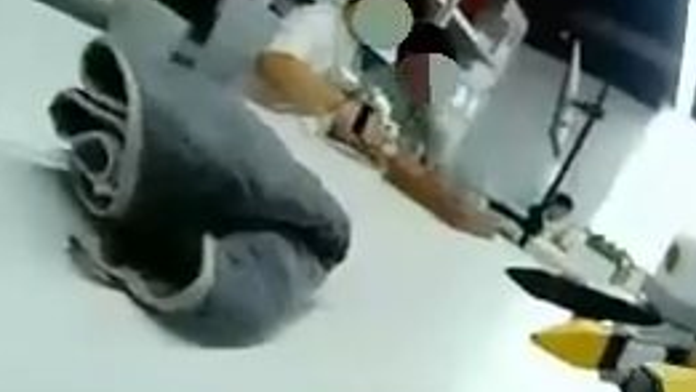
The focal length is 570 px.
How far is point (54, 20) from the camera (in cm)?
82.0
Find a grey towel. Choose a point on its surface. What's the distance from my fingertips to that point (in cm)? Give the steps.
Where the fingertips would meet: pixel (285, 344), depth ≈ 12.4 cm
Grey towel: pixel (217, 233), depth ≈ 28.6 cm
Forward = object depth − fingertip depth = 28.6 − 12.4 = 16.2 cm
Right of the fingertips ≈ -3.8 cm
Down from the fingertips ≈ 0.4 cm
Distance = √(forward² + right² + down²) = √(16.2² + (-3.8)² + 0.4²) = 16.6 cm
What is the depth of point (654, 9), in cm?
400.9
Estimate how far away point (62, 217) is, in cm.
27.7
